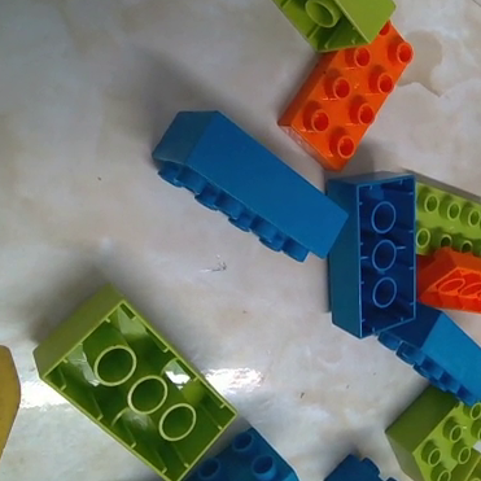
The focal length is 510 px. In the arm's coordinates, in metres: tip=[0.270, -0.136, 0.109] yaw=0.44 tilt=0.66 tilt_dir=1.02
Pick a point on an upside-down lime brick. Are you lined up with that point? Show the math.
Upside-down lime brick: at (134, 399)
Where the gripper would land, going straight down: (118, 262)
Gap right in the image ≈ -0.002 m
Gap up in the image ≈ -0.041 m
Image right, in the arm's axes = (cos(yaw), sin(yaw)) = (cos(0.44), sin(0.44)) = (0.905, 0.426)
Image up, in the arm's axes = (-sin(yaw), cos(yaw)) = (-0.426, 0.905)
Move = gap right * image right + gap up * image up = -0.002 * (0.905, 0.426) + (-0.041) * (-0.426, 0.905) = (0.016, -0.038) m
New position = tip + move = (0.270, -0.136) + (0.016, -0.038) = (0.286, -0.174) m
Length of the move = sqrt(0.016^2 + (-0.038)^2) = 0.041 m
Lined up (within 0.02 m)? 0.041 >= 0.02, so no
